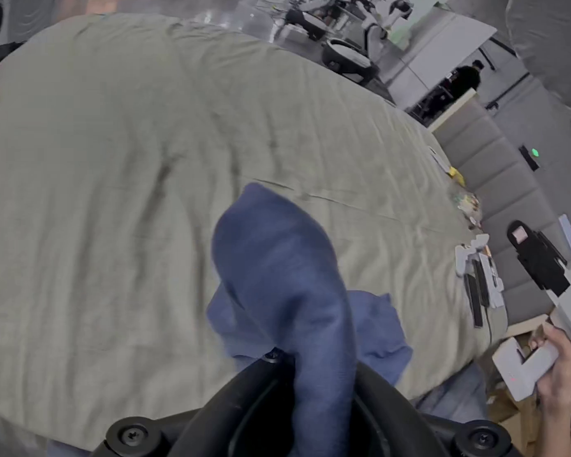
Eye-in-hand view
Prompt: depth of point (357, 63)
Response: 2212 millimeters

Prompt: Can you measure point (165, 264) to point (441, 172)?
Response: 1037 millimeters

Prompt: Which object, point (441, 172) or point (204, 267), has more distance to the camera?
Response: point (441, 172)

